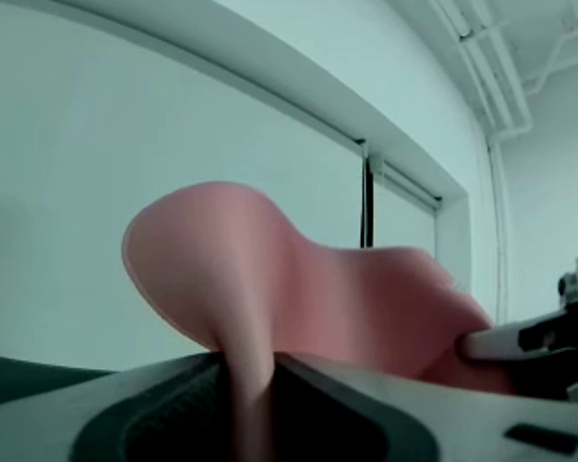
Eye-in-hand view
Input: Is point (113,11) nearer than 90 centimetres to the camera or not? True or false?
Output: True.
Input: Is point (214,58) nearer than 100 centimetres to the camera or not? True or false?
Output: True.
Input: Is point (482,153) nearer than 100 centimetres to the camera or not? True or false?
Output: False.
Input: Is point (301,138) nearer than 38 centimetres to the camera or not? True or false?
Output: False.
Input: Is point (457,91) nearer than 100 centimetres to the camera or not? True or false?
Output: False.
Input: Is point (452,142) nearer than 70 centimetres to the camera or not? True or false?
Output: False.
